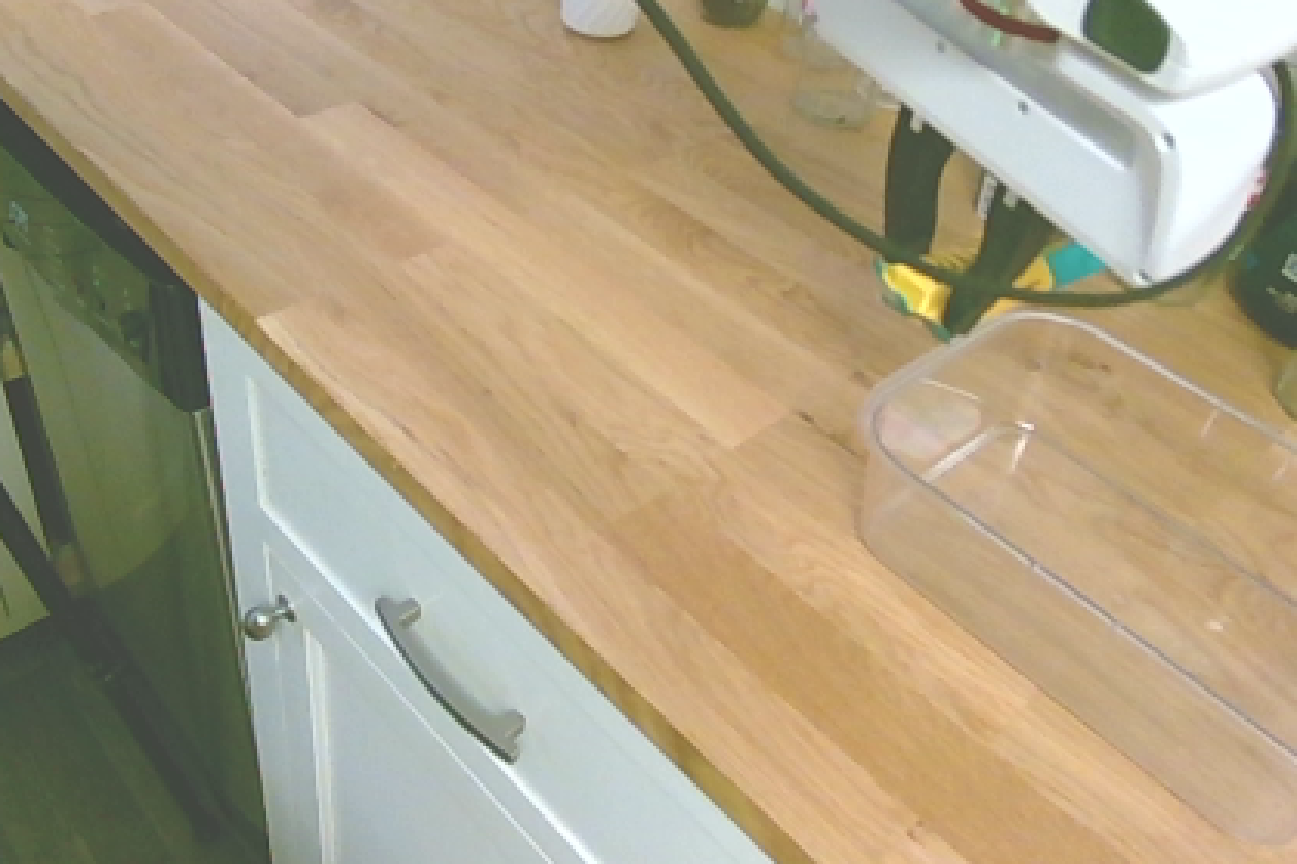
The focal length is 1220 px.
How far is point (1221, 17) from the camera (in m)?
0.380
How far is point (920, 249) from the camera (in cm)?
56.8
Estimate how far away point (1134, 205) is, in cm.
43.1
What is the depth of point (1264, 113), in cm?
40.7
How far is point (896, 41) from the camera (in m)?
0.506
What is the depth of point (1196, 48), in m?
0.376
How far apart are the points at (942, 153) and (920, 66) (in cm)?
4.5
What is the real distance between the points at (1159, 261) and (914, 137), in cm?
12.8
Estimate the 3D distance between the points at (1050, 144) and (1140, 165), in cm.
3.9
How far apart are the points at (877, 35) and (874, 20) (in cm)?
0.7
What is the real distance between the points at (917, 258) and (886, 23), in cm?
11.8
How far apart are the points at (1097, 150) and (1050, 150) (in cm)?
2.1
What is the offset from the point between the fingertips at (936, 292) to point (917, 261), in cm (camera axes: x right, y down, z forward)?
-0.7, -1.5, 0.8
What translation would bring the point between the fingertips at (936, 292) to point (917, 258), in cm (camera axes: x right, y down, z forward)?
-0.7, -1.6, 0.6
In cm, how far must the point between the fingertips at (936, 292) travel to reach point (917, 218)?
4.0
